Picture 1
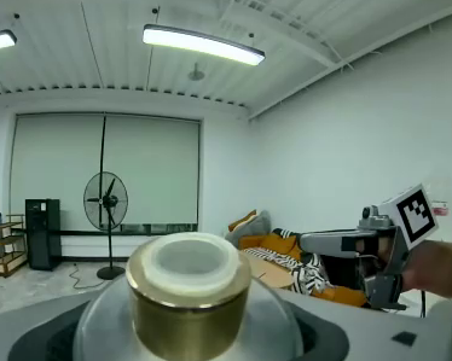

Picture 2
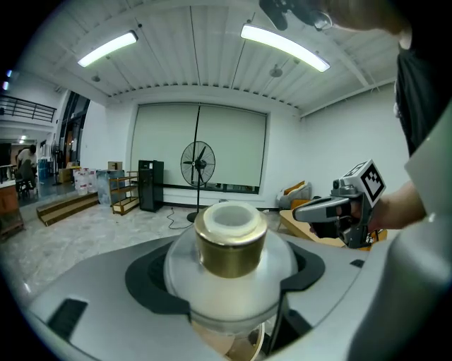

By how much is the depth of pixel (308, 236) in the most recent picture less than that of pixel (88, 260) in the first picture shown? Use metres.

1.40

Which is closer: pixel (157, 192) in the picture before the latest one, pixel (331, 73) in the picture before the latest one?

pixel (331, 73) in the picture before the latest one

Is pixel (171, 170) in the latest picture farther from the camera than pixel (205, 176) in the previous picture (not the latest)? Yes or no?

no

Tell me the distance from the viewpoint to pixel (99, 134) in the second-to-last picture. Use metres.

2.73

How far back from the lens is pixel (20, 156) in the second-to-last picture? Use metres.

1.99

